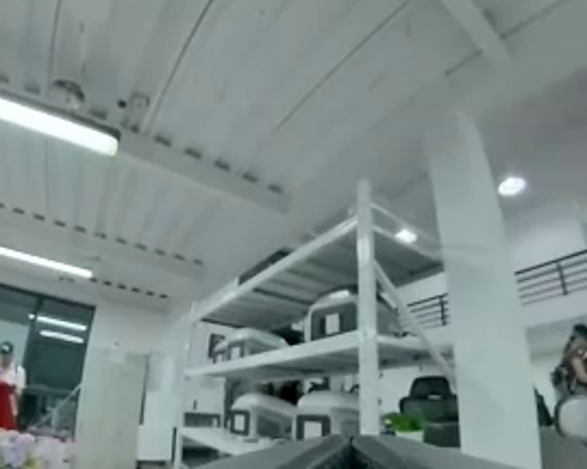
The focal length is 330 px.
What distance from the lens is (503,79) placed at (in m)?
1.45

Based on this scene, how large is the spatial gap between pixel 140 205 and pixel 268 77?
193.2 centimetres

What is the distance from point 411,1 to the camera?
1.41m

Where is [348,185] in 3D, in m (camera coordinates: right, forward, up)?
(0.433, 2.581, 0.394)

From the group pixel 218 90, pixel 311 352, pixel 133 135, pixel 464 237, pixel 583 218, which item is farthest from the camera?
pixel 583 218

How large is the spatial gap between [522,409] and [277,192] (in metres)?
2.43

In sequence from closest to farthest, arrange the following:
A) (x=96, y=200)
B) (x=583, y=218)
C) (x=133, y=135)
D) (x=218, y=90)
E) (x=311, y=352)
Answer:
(x=311, y=352) → (x=218, y=90) → (x=133, y=135) → (x=96, y=200) → (x=583, y=218)

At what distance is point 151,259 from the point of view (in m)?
4.06

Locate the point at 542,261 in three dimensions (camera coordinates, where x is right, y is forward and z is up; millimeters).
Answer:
(4966, 5470, -444)

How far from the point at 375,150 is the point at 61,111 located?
1961mm

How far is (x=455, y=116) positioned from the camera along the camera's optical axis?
1.58m

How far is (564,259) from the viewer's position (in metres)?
5.08

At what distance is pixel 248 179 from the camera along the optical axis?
9.084 ft

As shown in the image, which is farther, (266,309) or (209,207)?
(209,207)

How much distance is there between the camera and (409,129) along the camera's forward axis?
2044mm

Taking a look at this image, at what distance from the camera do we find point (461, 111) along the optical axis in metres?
1.63

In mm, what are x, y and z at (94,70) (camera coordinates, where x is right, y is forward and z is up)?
(-1246, 1860, 1032)

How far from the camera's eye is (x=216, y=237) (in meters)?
3.66

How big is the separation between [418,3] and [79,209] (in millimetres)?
3481

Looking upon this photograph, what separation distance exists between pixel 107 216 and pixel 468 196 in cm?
338.4

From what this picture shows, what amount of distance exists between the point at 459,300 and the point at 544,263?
6.00 meters

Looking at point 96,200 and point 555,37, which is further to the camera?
point 96,200

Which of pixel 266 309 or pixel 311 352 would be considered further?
pixel 266 309
